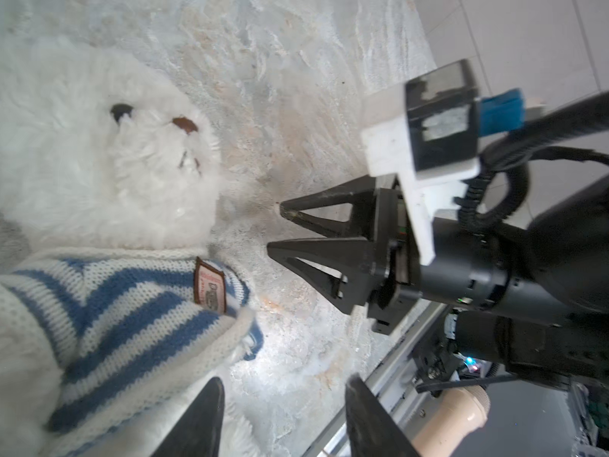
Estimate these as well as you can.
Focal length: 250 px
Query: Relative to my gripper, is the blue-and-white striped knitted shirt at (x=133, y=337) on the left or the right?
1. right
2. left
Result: 2
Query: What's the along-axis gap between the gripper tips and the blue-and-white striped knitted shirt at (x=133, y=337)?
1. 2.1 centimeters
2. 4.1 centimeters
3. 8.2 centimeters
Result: 1
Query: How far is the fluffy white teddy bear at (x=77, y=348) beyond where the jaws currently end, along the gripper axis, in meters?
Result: 0.011 meters
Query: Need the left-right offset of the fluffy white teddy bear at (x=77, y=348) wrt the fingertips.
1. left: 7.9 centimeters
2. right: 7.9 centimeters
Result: 1
